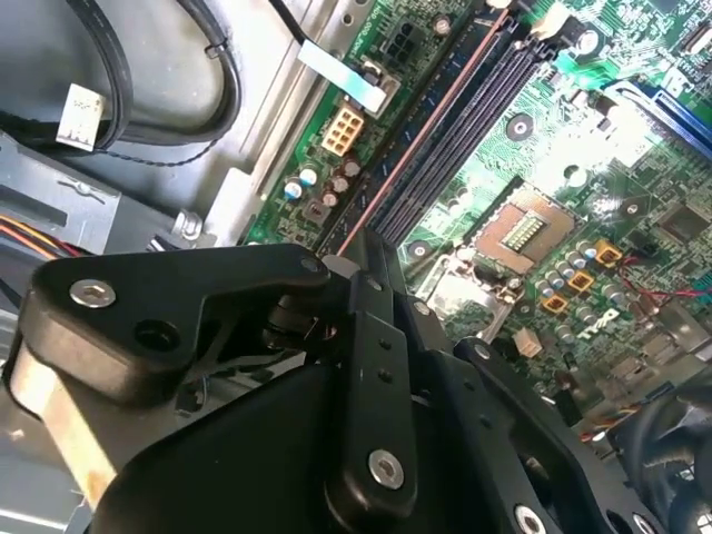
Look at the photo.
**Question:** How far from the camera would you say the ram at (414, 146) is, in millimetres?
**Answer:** 161 mm

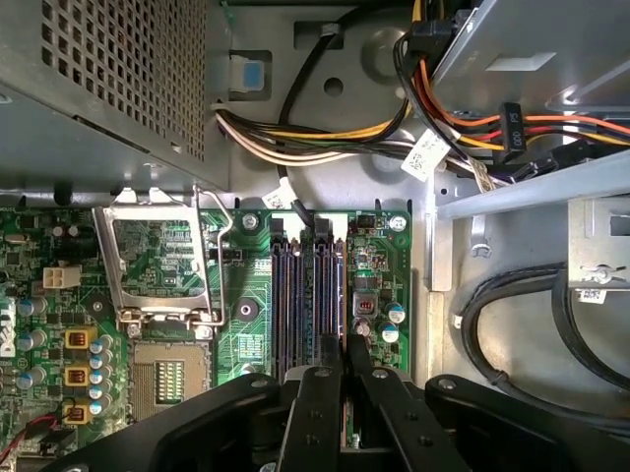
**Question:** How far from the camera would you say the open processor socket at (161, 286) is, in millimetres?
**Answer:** 191 mm

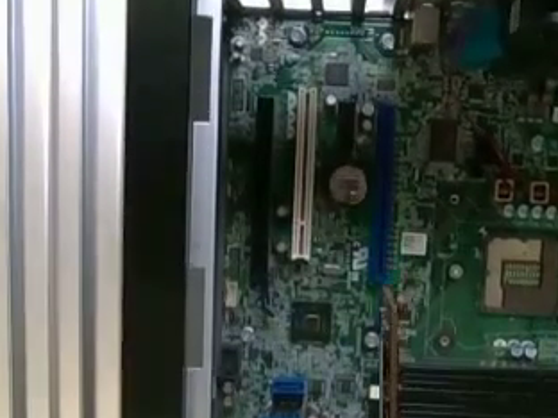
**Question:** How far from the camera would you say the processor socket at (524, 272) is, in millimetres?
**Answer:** 363 mm

